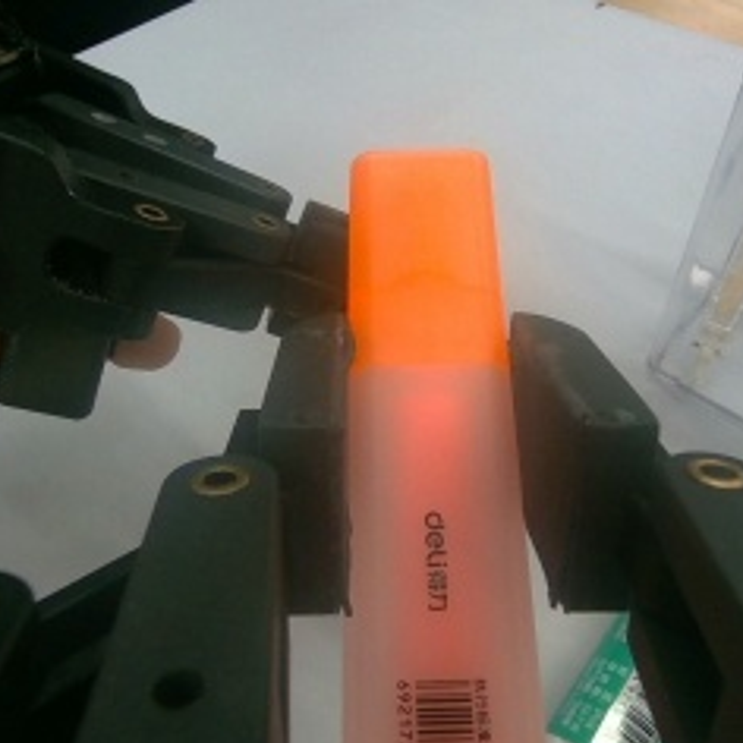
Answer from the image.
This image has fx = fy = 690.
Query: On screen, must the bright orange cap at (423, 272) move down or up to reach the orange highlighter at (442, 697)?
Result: Down
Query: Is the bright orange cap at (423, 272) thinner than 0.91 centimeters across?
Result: No
